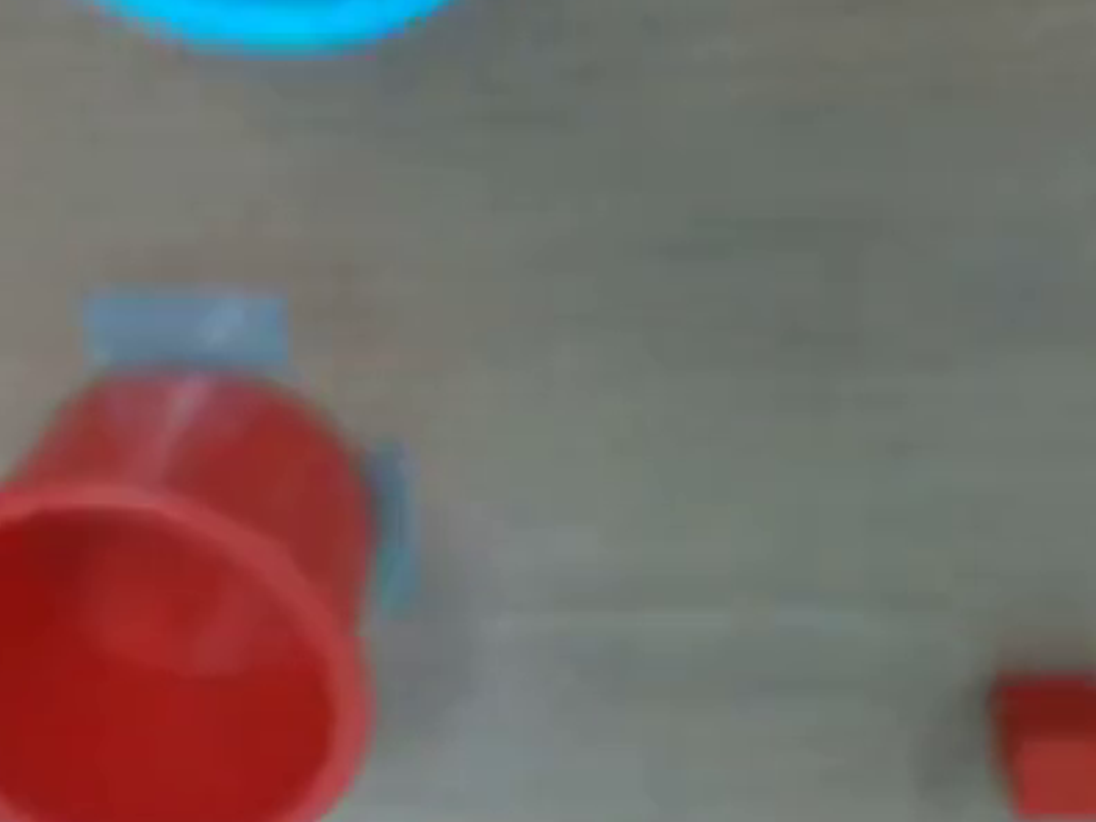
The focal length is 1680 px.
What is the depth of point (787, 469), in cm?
37.9
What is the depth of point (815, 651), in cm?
40.3
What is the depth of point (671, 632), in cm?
40.3
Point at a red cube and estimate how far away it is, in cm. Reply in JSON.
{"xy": [1061, 723], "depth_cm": 38.5}
